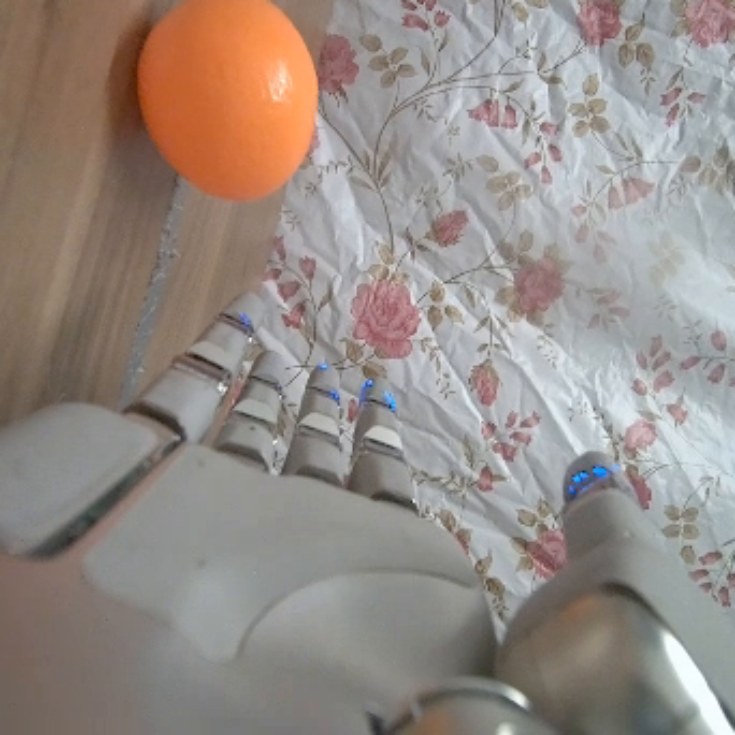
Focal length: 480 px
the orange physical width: 71 mm
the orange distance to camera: 180 mm
